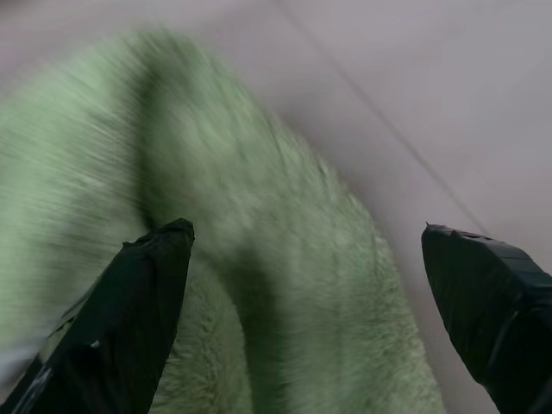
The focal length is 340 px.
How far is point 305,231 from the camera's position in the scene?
11.9cm

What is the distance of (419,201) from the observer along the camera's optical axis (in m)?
0.168

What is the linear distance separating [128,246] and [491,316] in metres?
0.081

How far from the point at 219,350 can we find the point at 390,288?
0.063 metres

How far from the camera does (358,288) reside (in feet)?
0.386

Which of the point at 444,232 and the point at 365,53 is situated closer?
the point at 444,232

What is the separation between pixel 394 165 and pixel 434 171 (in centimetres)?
2.0

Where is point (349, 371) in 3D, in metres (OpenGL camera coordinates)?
(0.026, -0.056, -0.115)

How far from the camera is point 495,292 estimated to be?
0.070m

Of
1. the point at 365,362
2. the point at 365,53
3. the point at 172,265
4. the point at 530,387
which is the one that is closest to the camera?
the point at 530,387

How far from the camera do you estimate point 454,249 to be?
86mm

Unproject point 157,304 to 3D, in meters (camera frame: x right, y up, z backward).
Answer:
(-0.025, -0.021, -0.074)

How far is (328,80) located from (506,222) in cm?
11.8

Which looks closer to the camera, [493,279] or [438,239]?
[493,279]

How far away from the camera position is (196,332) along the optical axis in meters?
0.091

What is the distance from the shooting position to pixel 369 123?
18.4 cm

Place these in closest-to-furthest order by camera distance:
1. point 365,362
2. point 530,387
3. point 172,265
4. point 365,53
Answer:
point 530,387 → point 172,265 → point 365,362 → point 365,53

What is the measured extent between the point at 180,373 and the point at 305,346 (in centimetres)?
4.9

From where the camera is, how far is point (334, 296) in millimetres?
119

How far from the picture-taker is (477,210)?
0.167 meters

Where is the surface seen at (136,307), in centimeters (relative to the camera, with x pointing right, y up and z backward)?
(-2.6, -1.9, -6.5)

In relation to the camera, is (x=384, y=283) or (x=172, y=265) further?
(x=384, y=283)

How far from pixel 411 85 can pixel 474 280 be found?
0.146 meters
